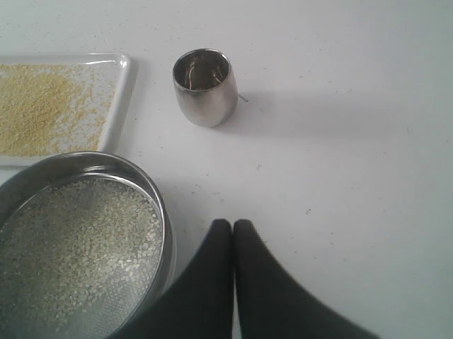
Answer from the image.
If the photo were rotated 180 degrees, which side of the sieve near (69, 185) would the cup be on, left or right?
Left
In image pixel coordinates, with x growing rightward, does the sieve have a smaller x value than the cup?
Yes
